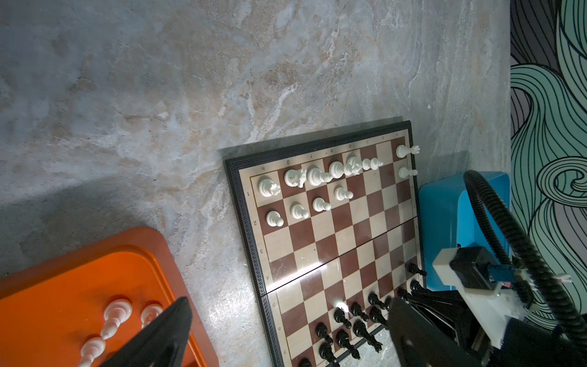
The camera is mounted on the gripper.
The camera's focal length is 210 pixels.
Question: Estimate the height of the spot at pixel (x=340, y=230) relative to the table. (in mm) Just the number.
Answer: 16

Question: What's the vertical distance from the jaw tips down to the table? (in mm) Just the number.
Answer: 149

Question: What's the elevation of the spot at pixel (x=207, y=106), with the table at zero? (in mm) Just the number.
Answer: 0

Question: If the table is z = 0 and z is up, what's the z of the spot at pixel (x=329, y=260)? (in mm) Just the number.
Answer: 16

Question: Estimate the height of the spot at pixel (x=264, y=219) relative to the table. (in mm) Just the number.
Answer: 17

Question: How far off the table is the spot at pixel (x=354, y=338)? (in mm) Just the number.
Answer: 16

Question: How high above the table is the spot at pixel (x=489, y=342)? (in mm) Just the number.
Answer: 136

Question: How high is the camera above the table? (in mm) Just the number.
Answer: 230

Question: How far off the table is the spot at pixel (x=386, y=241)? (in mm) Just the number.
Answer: 16

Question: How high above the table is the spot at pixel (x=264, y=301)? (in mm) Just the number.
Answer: 17

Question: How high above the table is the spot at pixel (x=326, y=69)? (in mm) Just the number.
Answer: 0

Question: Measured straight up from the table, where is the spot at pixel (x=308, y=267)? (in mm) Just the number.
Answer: 16

